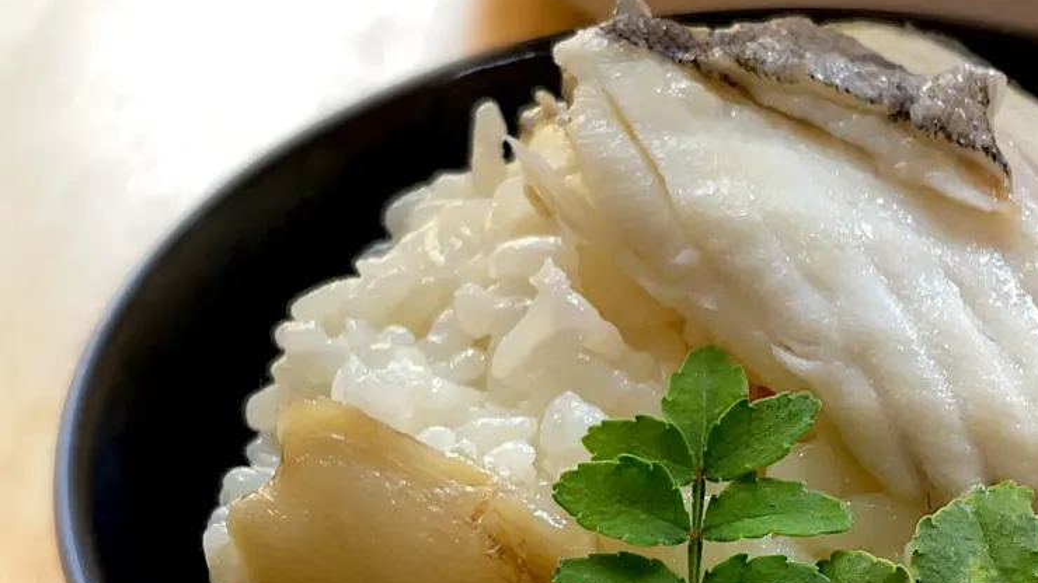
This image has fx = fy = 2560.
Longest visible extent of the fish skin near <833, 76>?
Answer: approximately 0.037 m
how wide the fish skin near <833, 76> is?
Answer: approximately 0.009 m
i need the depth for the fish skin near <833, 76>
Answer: approximately 0.241 m
